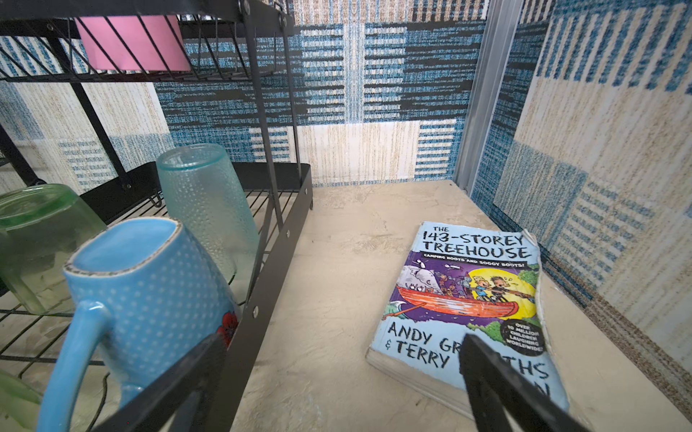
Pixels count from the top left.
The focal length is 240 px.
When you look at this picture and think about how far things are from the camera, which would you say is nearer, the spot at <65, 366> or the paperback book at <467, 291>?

It's the spot at <65, 366>.

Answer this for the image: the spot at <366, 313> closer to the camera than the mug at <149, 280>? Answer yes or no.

No.

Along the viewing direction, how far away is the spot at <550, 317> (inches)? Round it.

9 in.

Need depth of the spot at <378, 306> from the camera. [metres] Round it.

The spot at <378, 306> sits about 0.26 m away.

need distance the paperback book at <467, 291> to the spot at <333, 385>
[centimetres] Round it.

About 15 cm apart.

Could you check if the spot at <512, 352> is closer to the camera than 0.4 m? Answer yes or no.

Yes.

